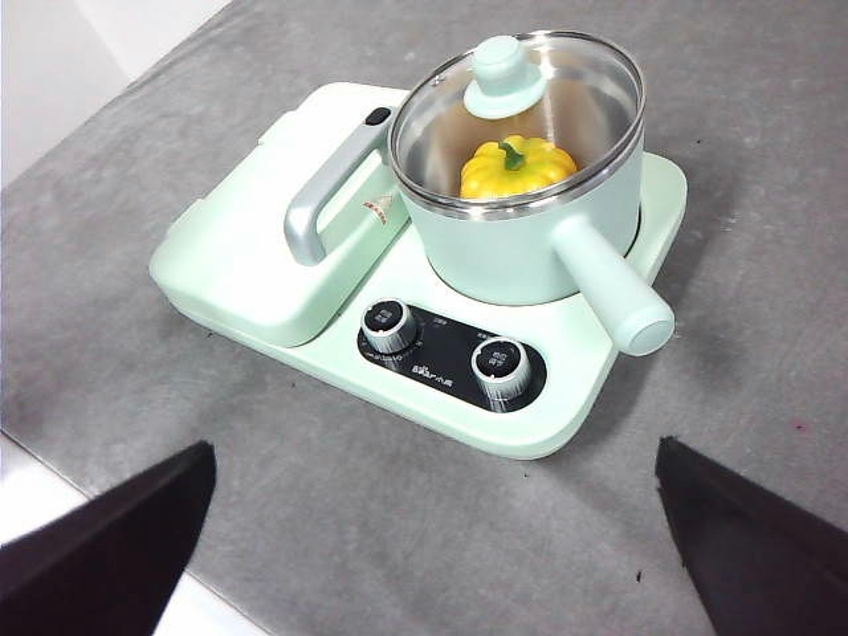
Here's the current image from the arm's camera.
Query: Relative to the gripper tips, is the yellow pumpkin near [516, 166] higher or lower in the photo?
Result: higher
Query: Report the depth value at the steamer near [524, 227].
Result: approx. 0.329 m
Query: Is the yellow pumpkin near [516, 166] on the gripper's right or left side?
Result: right
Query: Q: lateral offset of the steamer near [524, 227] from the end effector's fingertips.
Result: 0.049 m to the right
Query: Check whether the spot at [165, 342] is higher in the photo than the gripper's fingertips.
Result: yes
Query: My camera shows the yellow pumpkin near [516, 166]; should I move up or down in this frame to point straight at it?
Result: up
